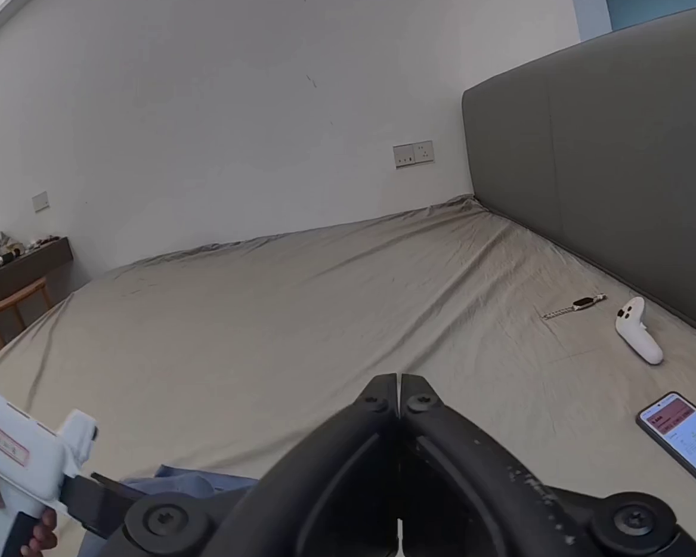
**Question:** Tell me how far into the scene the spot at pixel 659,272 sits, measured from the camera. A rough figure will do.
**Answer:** The distance between the camera and the spot at pixel 659,272 comes out to 41 centimetres.

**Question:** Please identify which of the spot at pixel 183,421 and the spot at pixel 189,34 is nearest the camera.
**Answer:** Depth-wise, of the spot at pixel 183,421 and the spot at pixel 189,34, the nearer is the spot at pixel 183,421.

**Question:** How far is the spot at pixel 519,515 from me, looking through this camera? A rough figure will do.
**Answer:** From where the picture was taken, the spot at pixel 519,515 is about 5 centimetres away.

